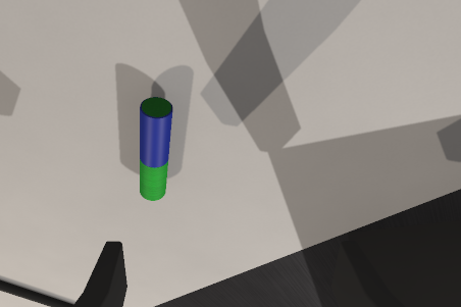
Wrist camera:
Compared with the jaws, the battery is off to the left.
Counting only the direction the gripper points, the battery is ahead of the jaw tips by 1.2 cm.
The lateral offset of the spot at pixel (112, 17) from the gripper fingertips is 3.5 cm to the left.
The sideways and vertical offset from the gripper's axis to the spot at pixel (394, 138) is 5.4 cm to the right and 4.4 cm up.
In the camera picture, the jaws need to travel toward the battery by going up.
To line the gripper up with the spot at pixel (112, 17) in its own frame, it must move 8.2 cm up.
